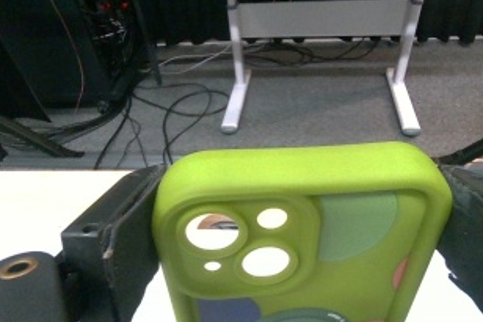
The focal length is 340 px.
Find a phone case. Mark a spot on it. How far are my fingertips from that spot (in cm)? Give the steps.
Where the fingertips would meet: at (291, 187), depth ≈ 11.2 cm
Phone case: at (298, 228), depth ≈ 8.0 cm
Forward = object depth − fingertip depth = 8.0 − 11.2 = -3.2 cm
Right of the fingertips ≈ -0.1 cm
Down from the fingertips ≈ 0.8 cm
Straight-line distance = √(forward² + right² + down²) = √((-3.2)² + (-0.1)² + 0.8²) = 3.3 cm
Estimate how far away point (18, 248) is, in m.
0.309
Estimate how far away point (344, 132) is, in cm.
140.0
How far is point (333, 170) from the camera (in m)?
0.077
